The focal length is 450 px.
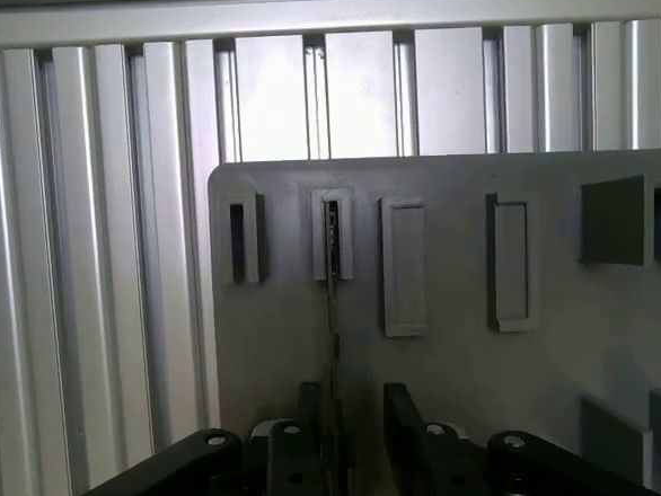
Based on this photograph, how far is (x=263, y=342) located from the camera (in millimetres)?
193

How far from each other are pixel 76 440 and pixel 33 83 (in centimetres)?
16.2

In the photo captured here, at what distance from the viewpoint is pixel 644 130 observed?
0.20 metres

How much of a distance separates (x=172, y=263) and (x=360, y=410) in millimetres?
107

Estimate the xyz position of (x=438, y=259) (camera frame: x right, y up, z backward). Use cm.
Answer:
(4.6, -0.5, -19.3)

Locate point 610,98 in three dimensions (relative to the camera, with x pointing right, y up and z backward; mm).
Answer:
(126, 67, -203)

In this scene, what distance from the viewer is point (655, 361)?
0.20 meters

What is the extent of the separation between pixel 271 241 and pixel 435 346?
0.280 feet

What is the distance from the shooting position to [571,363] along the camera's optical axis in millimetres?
197

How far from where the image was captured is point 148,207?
0.20m

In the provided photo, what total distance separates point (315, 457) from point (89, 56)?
0.19m

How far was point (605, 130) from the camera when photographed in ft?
0.67

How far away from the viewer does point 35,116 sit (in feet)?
0.64

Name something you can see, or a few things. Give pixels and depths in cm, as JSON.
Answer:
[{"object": "slatted aluminium table", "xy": [73, 279], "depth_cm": 19.6}, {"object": "grey tray", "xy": [263, 355], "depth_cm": 19.3}]

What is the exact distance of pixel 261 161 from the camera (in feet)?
0.63
